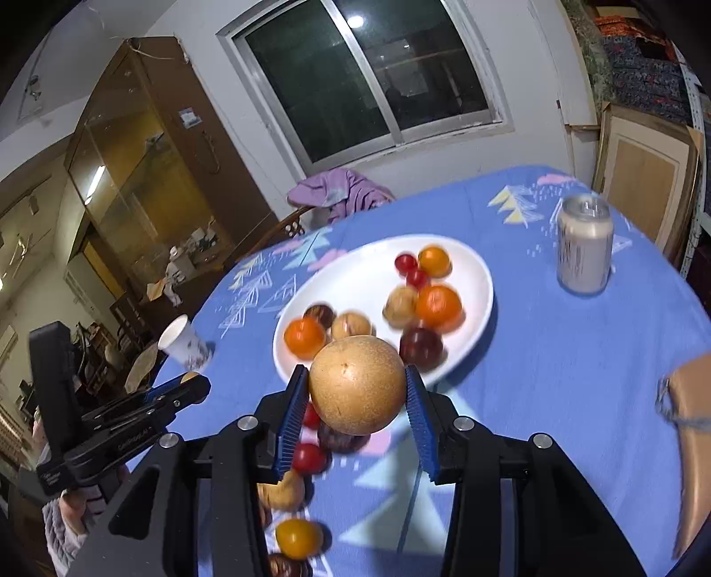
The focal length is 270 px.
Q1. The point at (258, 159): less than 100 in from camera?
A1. Yes.

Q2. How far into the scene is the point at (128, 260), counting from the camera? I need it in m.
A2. 1.463 m.

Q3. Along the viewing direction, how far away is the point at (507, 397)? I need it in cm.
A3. 19.2 cm.

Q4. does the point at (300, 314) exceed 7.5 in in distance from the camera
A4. Yes.

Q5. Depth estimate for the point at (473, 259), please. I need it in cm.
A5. 28.6 cm.

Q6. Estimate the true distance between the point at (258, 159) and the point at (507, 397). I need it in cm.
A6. 156.3 cm.

